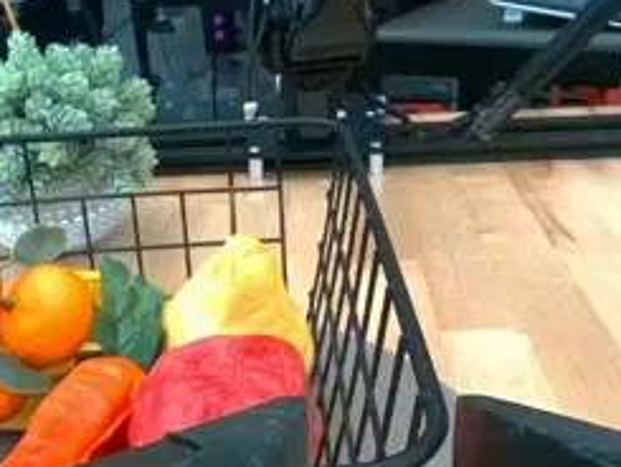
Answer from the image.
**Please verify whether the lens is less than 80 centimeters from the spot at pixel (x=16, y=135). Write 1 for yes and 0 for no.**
1

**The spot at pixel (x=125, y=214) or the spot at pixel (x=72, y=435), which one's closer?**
the spot at pixel (x=72, y=435)

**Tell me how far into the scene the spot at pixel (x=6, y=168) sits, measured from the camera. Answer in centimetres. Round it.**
52 centimeters

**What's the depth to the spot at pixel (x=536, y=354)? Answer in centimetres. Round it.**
45 centimeters

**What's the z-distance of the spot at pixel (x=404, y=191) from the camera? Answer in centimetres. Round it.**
67 centimeters

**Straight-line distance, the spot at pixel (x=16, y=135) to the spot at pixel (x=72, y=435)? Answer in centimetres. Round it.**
28 centimeters

